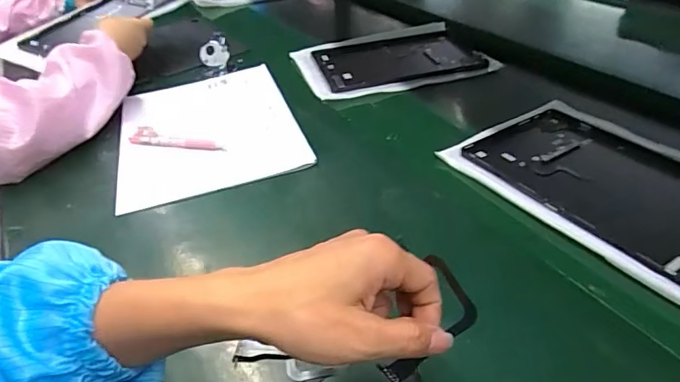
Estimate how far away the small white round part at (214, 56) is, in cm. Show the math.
Edges: (199, 54), (230, 54)
Actual size ≈ 4.9 cm
Apparent size = 230 − 199 = 31 px
Focal length ≈ 480 px
Distance from the camera = focal length × actual size / apparent size = 480 × 4.9 / 31 = 75.9 cm
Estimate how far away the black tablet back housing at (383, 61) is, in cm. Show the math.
Edges: (312, 92), (490, 57)
Actual size ≈ 29.2 cm
Apparent size = √((490 − 312)² + (92 − 57)²) = 181 px
Distance from the camera = focal length × actual size / apparent size = 480 × 29.2 / 181 = 77.4 cm
